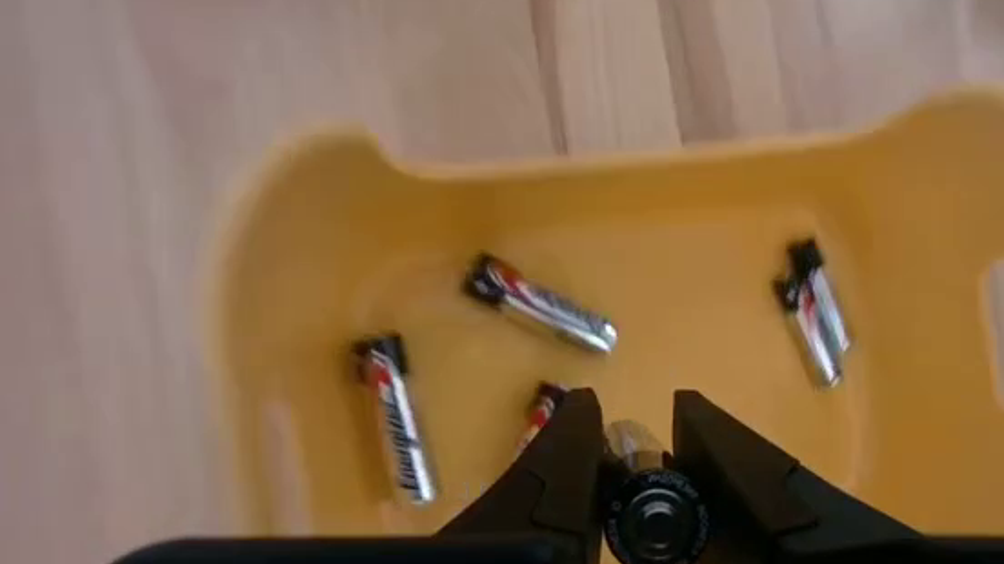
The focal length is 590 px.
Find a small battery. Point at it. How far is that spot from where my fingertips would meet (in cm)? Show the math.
Where the fingertips would meet: at (641, 423), depth: about 11.0 cm
Small battery: at (377, 352), depth: about 17.2 cm
Ahead = object depth - fingertip depth = 17.2 - 11.0 = 6.2 cm
Right of the fingertips: about -7.1 cm
Down from the fingertips: about -1.0 cm
Total distance = sqrt(ahead^2 + right^2 + down^2) = sqrt(6.2^2 + (-7.1)^2 + (-1.0)^2) = 9.5 cm
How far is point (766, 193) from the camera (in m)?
0.212
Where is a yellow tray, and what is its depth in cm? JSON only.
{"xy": [935, 195], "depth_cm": 18.4}
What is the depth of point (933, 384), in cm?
20.5
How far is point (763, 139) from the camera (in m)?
0.223
